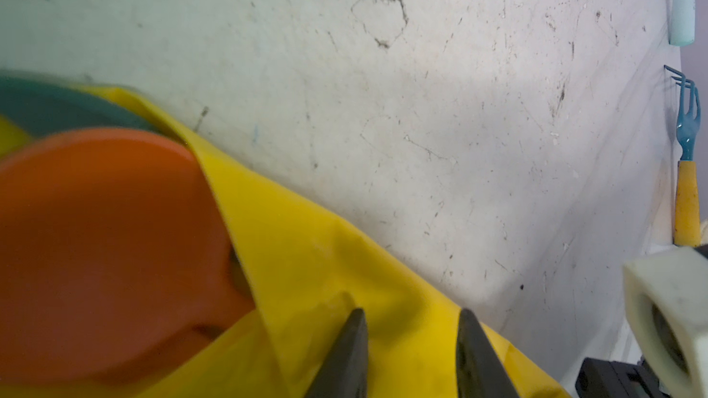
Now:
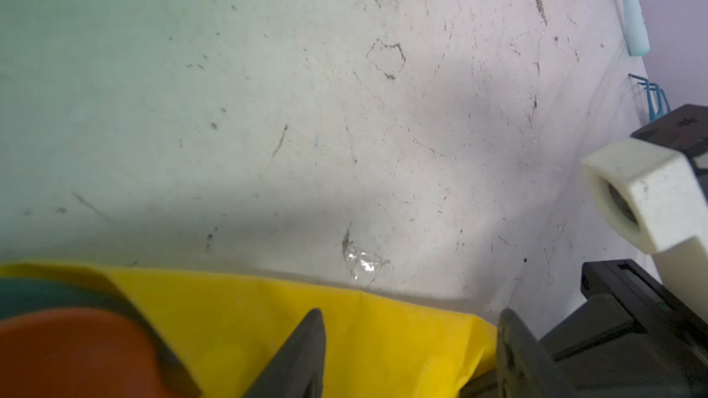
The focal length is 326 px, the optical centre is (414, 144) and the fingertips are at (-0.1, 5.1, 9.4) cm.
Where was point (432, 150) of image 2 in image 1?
[428, 150]
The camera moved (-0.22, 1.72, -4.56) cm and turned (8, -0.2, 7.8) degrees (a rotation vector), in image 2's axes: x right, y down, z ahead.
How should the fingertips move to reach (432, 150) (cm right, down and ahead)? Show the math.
Same point in image 1: (428, 150)
Lens distortion: small
With the camera's turn undone = (428, 150) rotated by (-8, 0.2, -7.8) degrees = (433, 194)
Parallax in y = 194 - 150 = 44 px
Pixels from centre = 194 - 144 = 50 px
Depth = (focal length * move down - pixels from centre * move ahead) / parallax = (326 * 1.72 - 50 * (-4.56)) / 44 = (560.72 - (-228)) / 44 = 788.72 / 44 = 17.9 cm
Right of the camera = (x - centre x) * depth / focal length = (432 - 414) * 17.9 / 326 = 1.0 cm
Down from the camera = (y - centre y) * depth / focal length = (150 - 144) * 17.9 / 326 = 0.3 cm
From the fingertips = (right, down, depth) - fingertips = (1.0, 0.3, 17.9) - (-0.1, 5.1, 9.4) = (1.1, -4.8, 8.5) cm
Between the fingers? no
